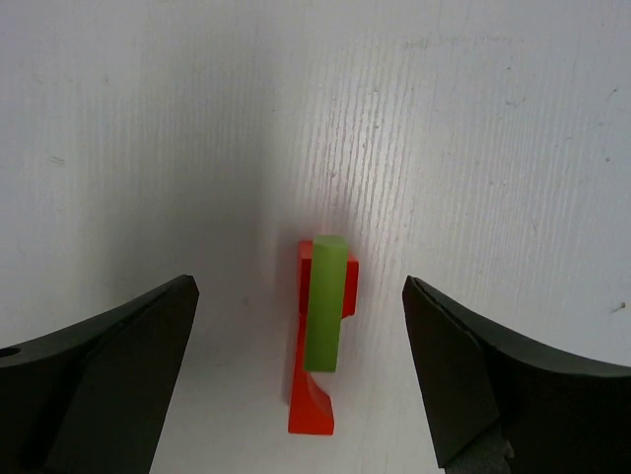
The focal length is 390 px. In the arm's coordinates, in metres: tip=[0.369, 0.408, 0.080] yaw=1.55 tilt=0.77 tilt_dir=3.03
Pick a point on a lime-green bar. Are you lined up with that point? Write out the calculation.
Lime-green bar: pixel (327, 301)
Going straight down, the gripper lands at: (297, 276)
Gap right in the picture ≈ 0.010 m
Gap up in the picture ≈ -0.004 m
Picture right, in the arm's axes = (cos(yaw), sin(yaw)) = (cos(1.55), sin(1.55)) = (0.021, 1.000)
Picture up, in the arm's axes = (-sin(yaw), cos(yaw)) = (-1.000, 0.021)
Move = gap right × picture right + gap up × picture up = 0.010 × (0.021, 1.000) + (-0.004) × (-1.000, 0.021) = (0.004, 0.010) m
Target = tip + move = (0.369, 0.408) + (0.004, 0.010) = (0.373, 0.418) m
Distance to move = √(0.004² + 0.010²) = 0.011 m
Lined up (within 0.02 m)? 0.011 < 0.02, so yes
